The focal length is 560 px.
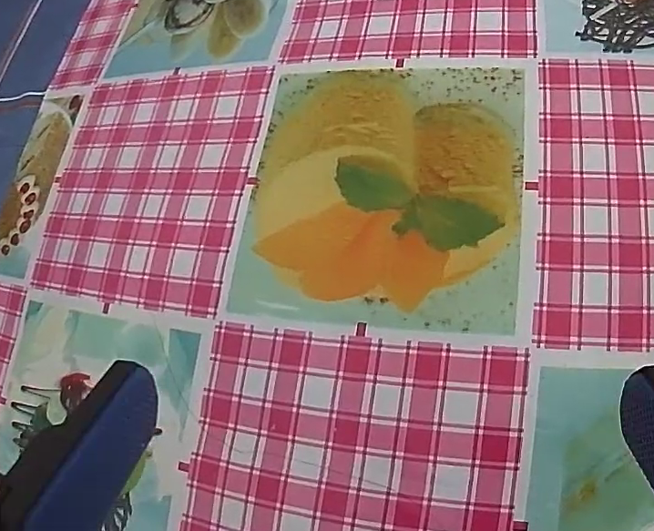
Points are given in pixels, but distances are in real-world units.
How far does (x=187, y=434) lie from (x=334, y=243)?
0.098m

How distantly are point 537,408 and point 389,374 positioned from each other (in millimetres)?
53

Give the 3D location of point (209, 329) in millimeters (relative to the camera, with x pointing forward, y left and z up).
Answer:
(226, 48, -27)

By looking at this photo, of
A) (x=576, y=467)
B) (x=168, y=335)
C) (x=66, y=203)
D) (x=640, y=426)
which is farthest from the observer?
(x=66, y=203)

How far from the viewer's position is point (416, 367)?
0.634 ft

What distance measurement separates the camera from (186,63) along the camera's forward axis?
0.915 ft

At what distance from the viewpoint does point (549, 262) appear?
0.189m

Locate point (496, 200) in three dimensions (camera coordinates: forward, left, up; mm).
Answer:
(203, -64, 24)

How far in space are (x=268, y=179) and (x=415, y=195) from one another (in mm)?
66

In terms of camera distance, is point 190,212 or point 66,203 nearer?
point 190,212

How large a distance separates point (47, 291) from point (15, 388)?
5.4 centimetres

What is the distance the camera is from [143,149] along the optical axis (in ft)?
0.887

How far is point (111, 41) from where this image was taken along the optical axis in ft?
1.024

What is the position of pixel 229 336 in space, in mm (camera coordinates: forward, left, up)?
(222, 39, -29)

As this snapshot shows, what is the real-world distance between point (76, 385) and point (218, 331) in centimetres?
8.1

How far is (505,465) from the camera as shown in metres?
0.172

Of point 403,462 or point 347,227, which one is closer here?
point 403,462

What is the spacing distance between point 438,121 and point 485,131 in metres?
0.020

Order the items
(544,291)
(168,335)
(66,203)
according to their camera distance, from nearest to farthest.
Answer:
(544,291) < (168,335) < (66,203)

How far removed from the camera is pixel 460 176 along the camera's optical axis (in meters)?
0.211

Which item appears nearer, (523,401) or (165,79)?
(523,401)

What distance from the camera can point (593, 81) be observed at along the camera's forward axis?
0.668ft

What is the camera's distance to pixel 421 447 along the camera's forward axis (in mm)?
184
